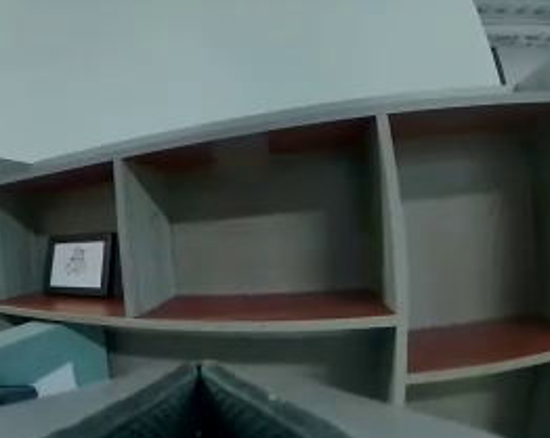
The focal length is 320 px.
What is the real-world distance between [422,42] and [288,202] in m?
0.325

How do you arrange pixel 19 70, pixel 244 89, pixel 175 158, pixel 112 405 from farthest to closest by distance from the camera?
pixel 19 70
pixel 244 89
pixel 175 158
pixel 112 405

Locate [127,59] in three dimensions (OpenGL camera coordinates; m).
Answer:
(-0.263, 0.300, -0.501)

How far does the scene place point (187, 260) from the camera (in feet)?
1.526

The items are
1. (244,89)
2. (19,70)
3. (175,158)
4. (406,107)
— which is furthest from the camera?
(19,70)

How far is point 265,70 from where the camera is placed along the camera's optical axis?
1.552 ft

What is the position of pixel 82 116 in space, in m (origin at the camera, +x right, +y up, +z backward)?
(-0.360, 0.200, -0.512)

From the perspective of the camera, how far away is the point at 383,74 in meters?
0.453

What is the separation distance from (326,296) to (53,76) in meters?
0.671

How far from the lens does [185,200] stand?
1.530 feet

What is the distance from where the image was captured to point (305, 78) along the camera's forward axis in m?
0.466

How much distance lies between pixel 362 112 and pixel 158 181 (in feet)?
0.942

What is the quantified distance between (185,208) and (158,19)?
362mm

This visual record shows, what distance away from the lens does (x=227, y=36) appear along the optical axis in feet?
1.575

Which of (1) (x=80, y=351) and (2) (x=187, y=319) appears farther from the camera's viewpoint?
(1) (x=80, y=351)

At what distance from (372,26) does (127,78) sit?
428 millimetres

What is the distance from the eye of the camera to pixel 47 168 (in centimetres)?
36.9

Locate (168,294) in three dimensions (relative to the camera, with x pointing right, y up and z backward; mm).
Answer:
(-153, -113, -441)

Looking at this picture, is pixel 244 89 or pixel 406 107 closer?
pixel 406 107

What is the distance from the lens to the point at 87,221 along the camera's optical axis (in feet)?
1.632

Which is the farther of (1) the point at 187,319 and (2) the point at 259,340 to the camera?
(2) the point at 259,340

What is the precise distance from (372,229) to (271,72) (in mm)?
280

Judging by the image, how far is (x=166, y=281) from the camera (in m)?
0.440
